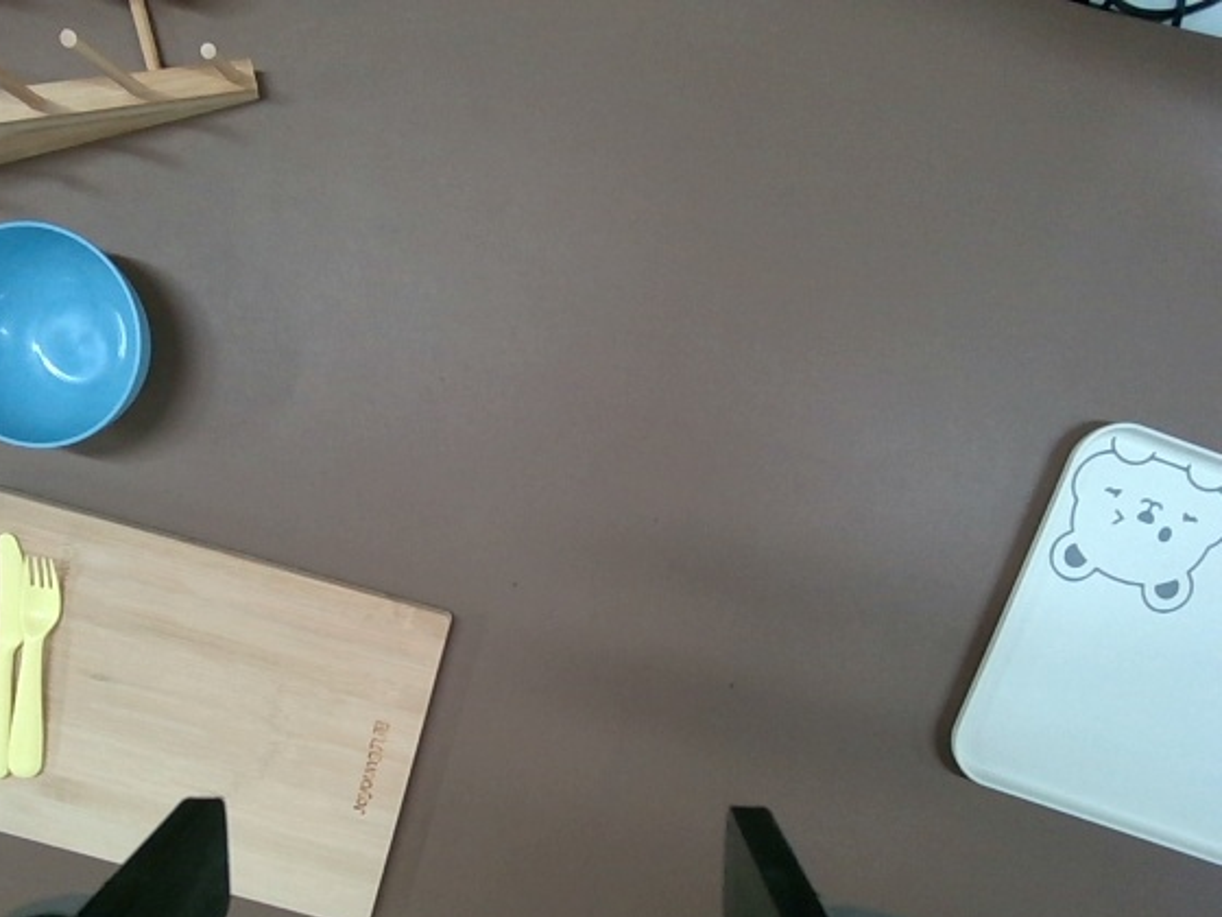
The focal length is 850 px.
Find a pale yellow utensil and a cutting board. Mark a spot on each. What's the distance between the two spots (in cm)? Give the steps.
Pale yellow utensil: pixel (40, 588), depth ≈ 56.7 cm
Cutting board: pixel (258, 686), depth ≈ 57.8 cm
Offset in the image plane ≈ 15.9 cm
Depth offset = 57.8 − 56.7 = 1.1 cm
Total distance = √(offset in the image plane² + depth offset²) = √(15.9² + 1.1²) = 15.9 cm
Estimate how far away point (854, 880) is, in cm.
60.7
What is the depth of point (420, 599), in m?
0.584
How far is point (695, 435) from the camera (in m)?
0.571
